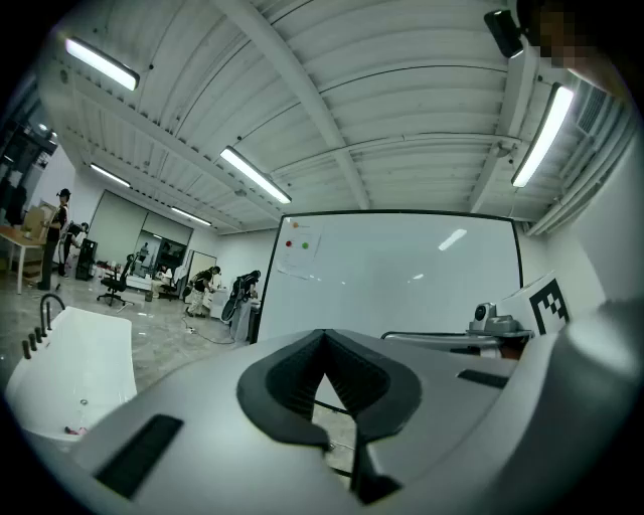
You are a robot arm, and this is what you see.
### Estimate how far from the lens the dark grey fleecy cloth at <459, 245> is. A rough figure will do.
I can't tell, because I don't see any dark grey fleecy cloth.

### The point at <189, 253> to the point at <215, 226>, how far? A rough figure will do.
4 feet

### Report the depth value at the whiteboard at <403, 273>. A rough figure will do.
2 feet

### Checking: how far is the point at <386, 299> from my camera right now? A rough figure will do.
2 feet

